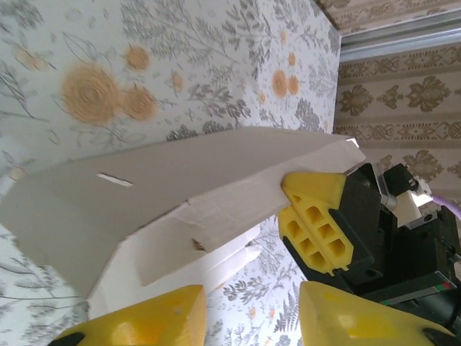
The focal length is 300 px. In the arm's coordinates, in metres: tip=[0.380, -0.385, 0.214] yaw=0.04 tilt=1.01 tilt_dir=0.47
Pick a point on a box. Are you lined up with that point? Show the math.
Box: at (152, 202)
Spot straight below the gripper: (136, 262)
Gap right in the image ≈ 0.017 m
Gap up in the image ≈ 0.023 m
Image right, in the arm's axes = (cos(yaw), sin(yaw)) = (cos(0.04), sin(0.04)) = (0.999, 0.040)
Image up, in the arm's axes = (-sin(yaw), cos(yaw)) = (-0.040, 0.999)
Move = gap right × image right + gap up × image up = 0.017 × (0.999, 0.040) + 0.023 × (-0.040, 0.999) = (0.016, 0.024) m
New position = tip + move = (0.380, -0.385) + (0.016, 0.024) = (0.396, -0.361) m
Length of the move = √(0.016² + 0.024²) = 0.029 m
Lined up (within 0.02 m)? 0.029 ≥ 0.02, so no
